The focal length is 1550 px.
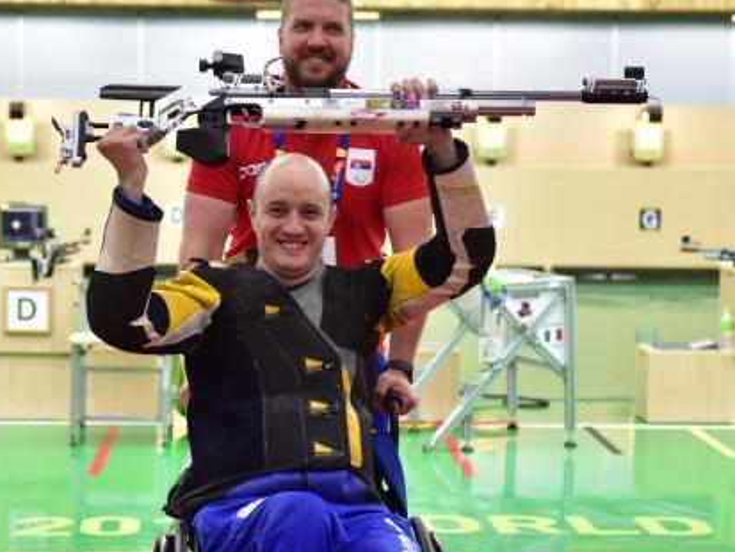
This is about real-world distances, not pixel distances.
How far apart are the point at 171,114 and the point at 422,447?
14.9ft

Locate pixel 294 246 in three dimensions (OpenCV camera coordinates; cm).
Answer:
(-15, -6, 312)

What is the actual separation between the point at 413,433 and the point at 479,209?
4753 mm

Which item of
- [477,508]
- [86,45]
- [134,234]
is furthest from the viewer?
[86,45]

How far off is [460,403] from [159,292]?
16.3ft

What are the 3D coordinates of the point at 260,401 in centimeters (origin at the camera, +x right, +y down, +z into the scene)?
(-21, 25, 301)

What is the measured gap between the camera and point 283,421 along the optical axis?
9.85 ft

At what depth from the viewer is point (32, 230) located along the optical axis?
26.2 feet

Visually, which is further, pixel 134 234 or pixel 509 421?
pixel 509 421

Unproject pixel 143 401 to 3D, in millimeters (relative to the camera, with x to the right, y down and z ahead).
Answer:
(-1142, 639, 7816)

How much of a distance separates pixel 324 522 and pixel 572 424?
4.97 metres

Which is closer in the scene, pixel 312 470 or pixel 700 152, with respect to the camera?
pixel 312 470

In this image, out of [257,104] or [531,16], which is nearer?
[257,104]

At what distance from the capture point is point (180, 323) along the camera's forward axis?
2.97 meters

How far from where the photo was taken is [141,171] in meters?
2.87

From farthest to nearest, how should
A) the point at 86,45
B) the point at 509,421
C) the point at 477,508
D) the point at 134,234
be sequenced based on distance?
the point at 86,45 > the point at 509,421 > the point at 477,508 > the point at 134,234

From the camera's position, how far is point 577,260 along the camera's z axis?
16.9m

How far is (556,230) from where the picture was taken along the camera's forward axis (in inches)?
664

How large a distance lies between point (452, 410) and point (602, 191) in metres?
9.23

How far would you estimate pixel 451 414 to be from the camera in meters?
7.83

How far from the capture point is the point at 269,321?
3.08m

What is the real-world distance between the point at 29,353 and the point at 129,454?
113 centimetres

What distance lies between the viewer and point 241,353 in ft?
10.0
